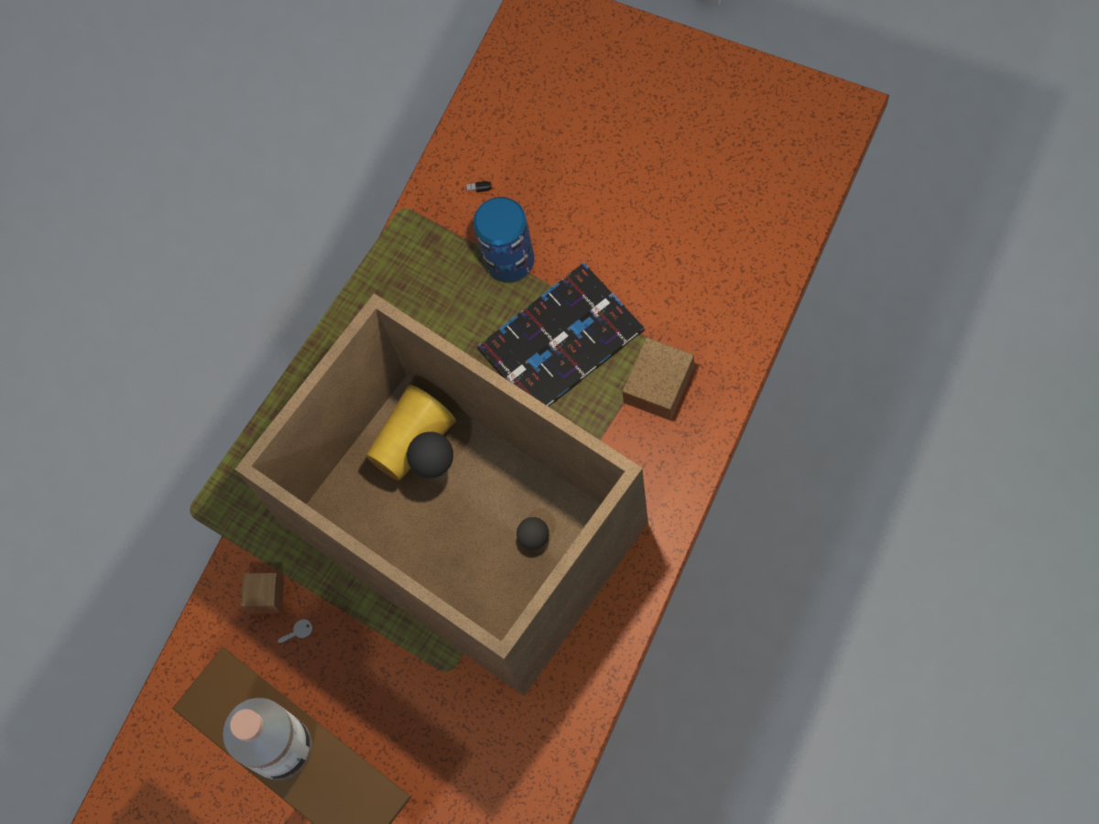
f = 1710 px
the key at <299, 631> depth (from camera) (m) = 2.09
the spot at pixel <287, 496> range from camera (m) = 1.92
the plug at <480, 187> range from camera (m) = 2.26
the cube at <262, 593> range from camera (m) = 2.07
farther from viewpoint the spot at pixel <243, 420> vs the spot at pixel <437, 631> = spot at pixel <243, 420>
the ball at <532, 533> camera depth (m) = 2.06
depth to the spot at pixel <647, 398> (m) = 2.11
